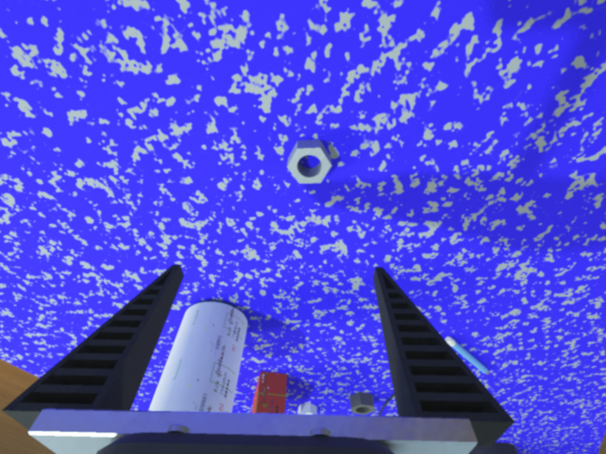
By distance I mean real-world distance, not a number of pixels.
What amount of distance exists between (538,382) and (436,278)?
0.918 ft

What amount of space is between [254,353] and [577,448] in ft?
2.144

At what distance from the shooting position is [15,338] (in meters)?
0.362

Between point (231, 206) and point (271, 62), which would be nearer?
point (271, 62)

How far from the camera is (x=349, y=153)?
212 millimetres

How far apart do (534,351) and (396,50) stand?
385 millimetres

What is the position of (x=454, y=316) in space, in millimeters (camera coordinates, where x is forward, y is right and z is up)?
(324, 161, -95)

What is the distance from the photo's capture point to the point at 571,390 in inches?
16.69

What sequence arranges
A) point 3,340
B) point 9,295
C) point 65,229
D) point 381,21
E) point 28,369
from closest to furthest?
point 381,21 → point 65,229 → point 9,295 → point 3,340 → point 28,369

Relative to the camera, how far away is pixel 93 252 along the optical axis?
0.274 metres

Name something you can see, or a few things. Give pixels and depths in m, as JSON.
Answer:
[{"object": "can", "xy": [203, 360], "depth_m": 0.260}, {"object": "pen", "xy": [466, 355], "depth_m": 0.357}, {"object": "nut", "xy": [309, 172], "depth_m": 0.213}, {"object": "box", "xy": [270, 393], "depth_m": 0.382}]

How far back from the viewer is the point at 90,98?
0.192 meters

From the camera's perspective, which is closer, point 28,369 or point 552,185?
point 552,185

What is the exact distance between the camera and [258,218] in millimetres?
247

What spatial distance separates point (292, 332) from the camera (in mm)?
347

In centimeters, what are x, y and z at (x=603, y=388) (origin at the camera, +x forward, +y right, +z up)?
(41.8, 41.3, -22.2)

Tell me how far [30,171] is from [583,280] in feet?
1.555

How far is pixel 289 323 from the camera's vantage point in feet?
1.101
